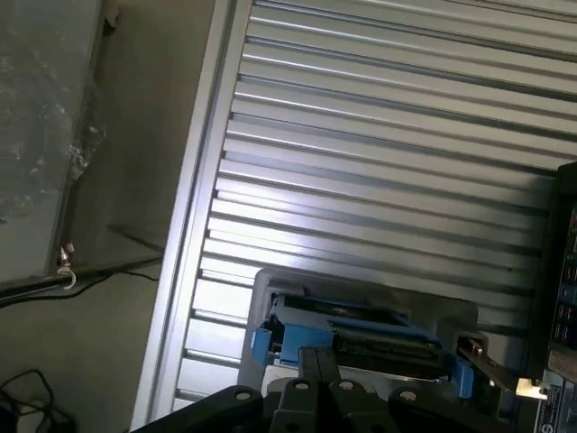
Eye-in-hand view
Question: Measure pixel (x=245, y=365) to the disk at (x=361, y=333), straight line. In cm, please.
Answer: 17.3cm

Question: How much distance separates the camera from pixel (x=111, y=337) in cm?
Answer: 117.1cm

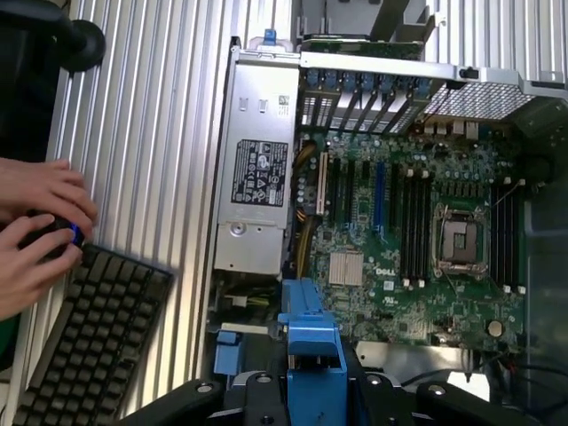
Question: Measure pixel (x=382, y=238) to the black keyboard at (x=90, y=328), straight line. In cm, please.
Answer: 40.2cm

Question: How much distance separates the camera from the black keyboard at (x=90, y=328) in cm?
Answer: 44.9cm

